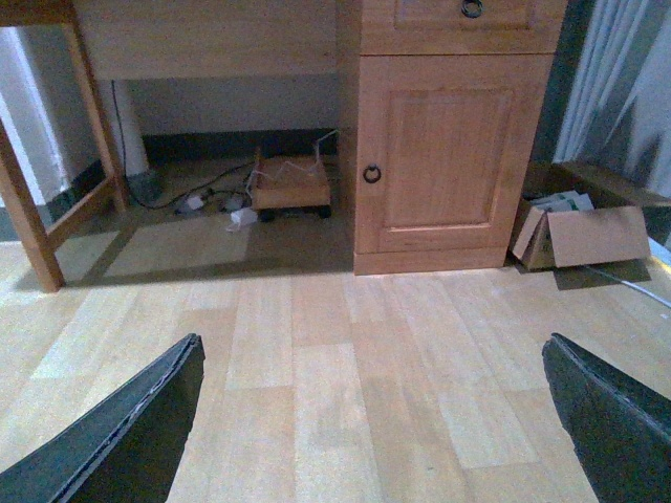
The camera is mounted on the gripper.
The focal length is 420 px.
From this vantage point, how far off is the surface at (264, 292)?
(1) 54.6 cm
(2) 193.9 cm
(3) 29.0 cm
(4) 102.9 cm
(4)
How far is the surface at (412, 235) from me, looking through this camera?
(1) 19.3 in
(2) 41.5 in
(2)
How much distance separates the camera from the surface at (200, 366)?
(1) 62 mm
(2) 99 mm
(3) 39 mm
(2)
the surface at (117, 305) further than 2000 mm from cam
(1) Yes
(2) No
(2)
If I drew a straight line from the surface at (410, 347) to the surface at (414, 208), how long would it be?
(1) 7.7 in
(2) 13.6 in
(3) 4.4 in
(2)
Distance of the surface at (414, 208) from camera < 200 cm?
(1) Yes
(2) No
(1)
